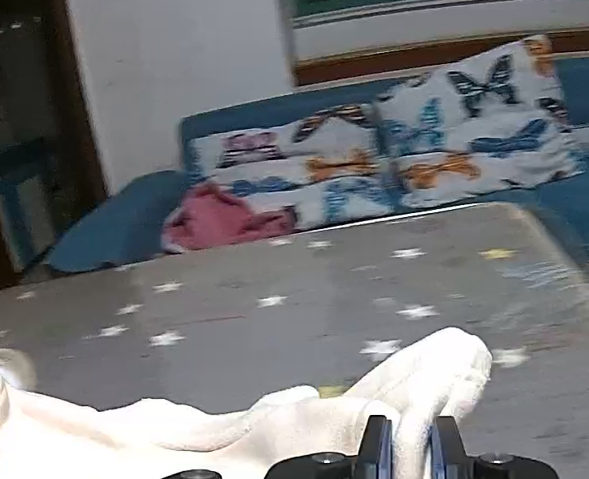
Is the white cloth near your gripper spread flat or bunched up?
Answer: The white cloth is bunched up.
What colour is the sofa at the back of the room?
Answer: The sofa is blue.
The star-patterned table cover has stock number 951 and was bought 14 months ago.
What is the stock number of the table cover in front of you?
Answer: Stock number 951.
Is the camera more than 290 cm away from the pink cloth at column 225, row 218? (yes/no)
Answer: No.
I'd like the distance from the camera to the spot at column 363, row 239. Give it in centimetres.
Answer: 61.2 cm.
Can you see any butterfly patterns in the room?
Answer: Yes, on the cushions.
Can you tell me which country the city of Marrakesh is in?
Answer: Marrakesh is in Morocco.
